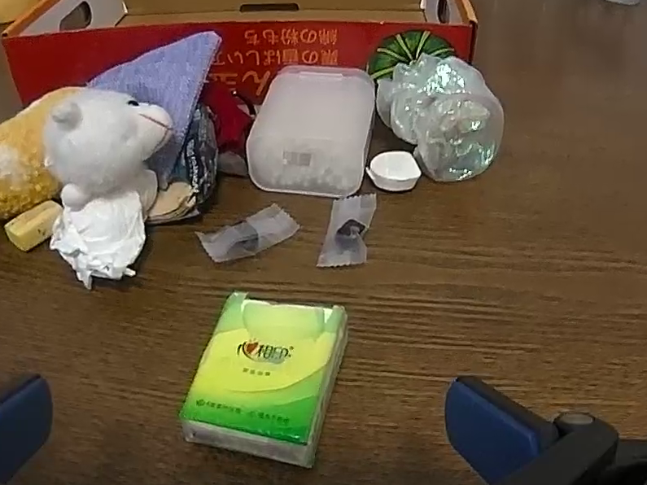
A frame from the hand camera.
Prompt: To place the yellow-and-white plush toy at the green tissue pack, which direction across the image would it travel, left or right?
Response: right

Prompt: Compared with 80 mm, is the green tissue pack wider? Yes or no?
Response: no

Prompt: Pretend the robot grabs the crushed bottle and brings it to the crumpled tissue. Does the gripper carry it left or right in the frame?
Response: left

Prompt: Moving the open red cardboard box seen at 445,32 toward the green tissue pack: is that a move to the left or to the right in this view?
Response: left

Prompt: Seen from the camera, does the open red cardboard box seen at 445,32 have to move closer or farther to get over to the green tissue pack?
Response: closer

